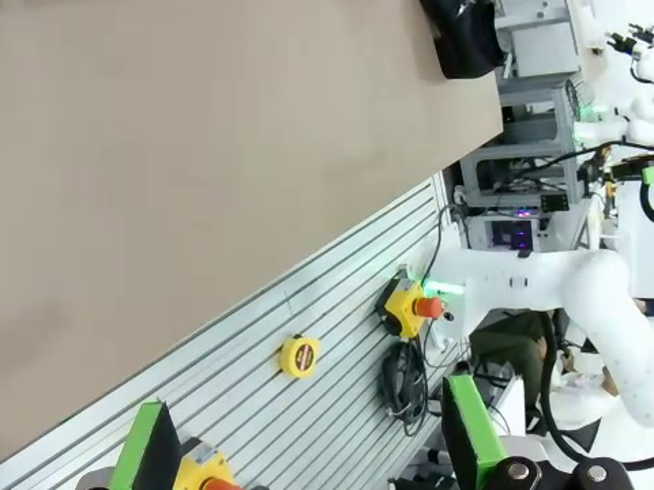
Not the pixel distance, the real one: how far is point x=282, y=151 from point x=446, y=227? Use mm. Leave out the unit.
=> 662
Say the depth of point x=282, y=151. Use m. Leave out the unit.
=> 0.492
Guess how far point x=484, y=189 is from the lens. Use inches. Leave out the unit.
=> 113.9
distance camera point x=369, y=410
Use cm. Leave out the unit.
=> 87.5
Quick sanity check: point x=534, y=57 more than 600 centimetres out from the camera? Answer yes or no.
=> No
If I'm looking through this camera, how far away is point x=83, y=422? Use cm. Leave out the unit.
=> 46.2
